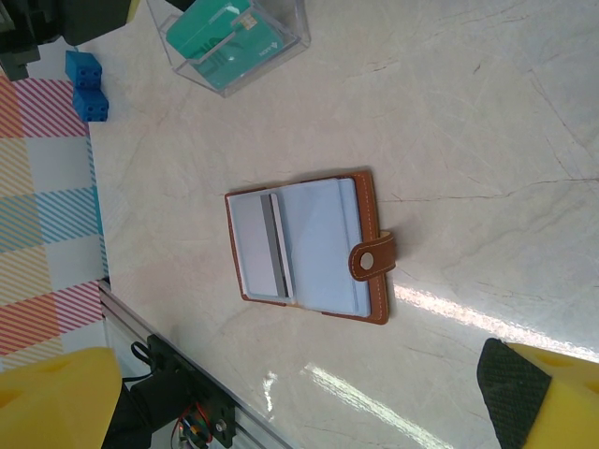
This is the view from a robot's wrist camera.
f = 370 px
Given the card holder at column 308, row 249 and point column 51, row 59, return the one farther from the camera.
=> Point column 51, row 59 is the more distant one.
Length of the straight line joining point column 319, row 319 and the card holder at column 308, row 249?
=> That's roughly 6.3 centimetres.
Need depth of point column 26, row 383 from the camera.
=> About 7.1 centimetres from the camera.
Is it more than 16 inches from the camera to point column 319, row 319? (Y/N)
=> N.
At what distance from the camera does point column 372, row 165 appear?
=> 23.6 centimetres from the camera.
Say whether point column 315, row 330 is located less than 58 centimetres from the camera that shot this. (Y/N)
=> Y.
